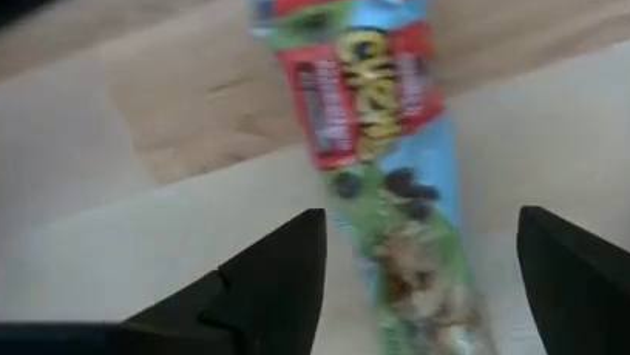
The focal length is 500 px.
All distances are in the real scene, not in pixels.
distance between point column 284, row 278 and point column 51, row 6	12 cm
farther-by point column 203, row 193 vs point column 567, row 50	3 cm
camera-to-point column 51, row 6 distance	15 cm
